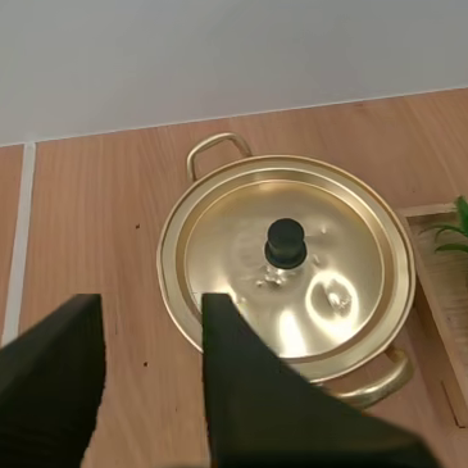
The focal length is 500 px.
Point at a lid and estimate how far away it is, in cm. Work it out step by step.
Position in the image: (287, 235)
Opposite edges: (165, 227), (411, 298)
Size in the image = √((411 − 165)² + (298 − 227)²) = 256 px
True size ≈ 16.7 cm
Depth = focal length × true size ÷ size in the image = 500 × 16.7 ÷ 256 = 32.6 cm
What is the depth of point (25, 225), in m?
0.452
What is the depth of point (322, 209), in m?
0.354
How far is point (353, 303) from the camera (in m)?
0.313
